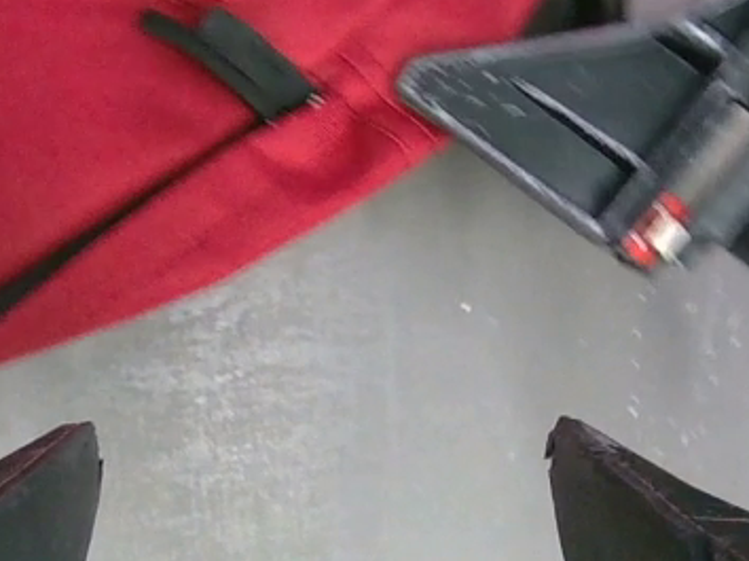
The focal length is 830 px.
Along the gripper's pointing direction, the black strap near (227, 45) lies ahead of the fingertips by 5.2in.
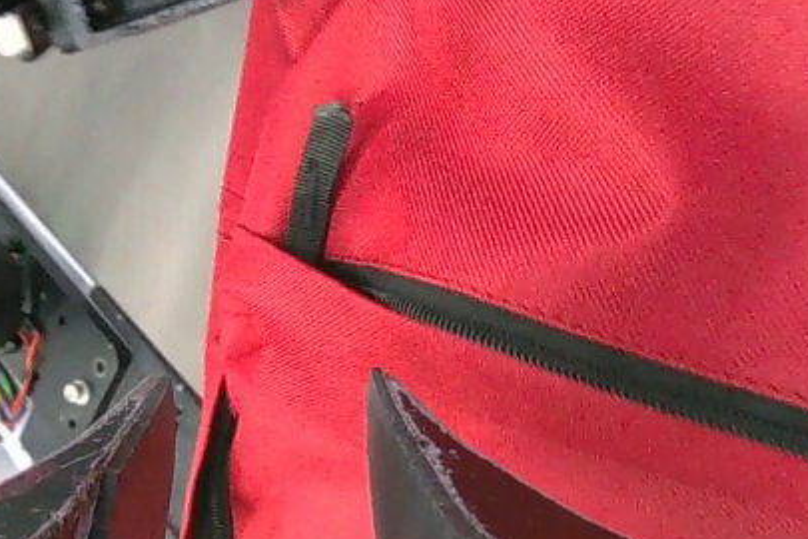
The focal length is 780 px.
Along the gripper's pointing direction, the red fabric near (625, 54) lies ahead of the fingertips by 2.4in.
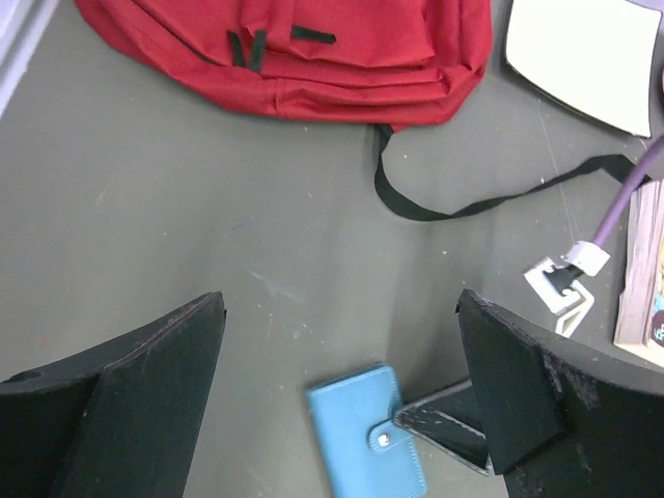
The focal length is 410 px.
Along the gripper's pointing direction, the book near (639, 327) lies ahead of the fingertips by 4.9in.
